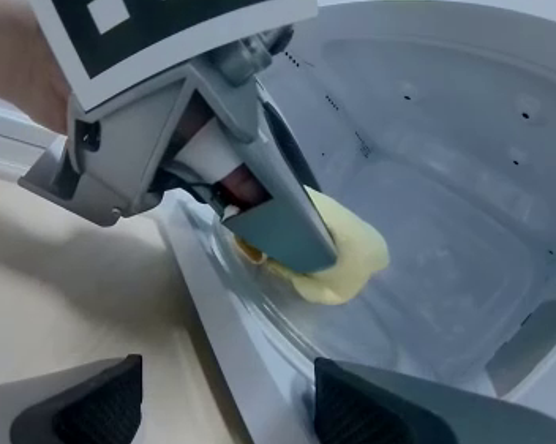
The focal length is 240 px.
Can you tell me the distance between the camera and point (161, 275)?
17.7 cm

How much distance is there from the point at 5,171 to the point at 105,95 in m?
0.183

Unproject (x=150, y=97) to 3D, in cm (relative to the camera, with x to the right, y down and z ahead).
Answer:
(-4.3, -4.5, 7.2)

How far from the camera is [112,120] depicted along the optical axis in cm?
7.4

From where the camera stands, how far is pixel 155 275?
0.172 m

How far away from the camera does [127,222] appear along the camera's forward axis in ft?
0.672

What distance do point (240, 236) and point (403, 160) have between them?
311mm

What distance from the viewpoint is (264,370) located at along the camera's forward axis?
0.099 m

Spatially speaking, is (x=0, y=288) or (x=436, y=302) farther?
(x=436, y=302)

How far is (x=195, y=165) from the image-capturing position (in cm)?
10.3

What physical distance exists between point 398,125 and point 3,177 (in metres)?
0.421

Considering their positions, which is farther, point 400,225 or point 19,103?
point 400,225

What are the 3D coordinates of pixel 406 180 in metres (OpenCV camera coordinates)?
(0.188, -0.060, 0.343)

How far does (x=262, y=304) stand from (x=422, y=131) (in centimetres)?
26.6

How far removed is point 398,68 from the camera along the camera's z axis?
0.189m

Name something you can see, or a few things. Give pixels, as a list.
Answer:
- glass turntable plate [389, 297]

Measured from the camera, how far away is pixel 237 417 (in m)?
0.115

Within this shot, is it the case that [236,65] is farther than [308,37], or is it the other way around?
[308,37]
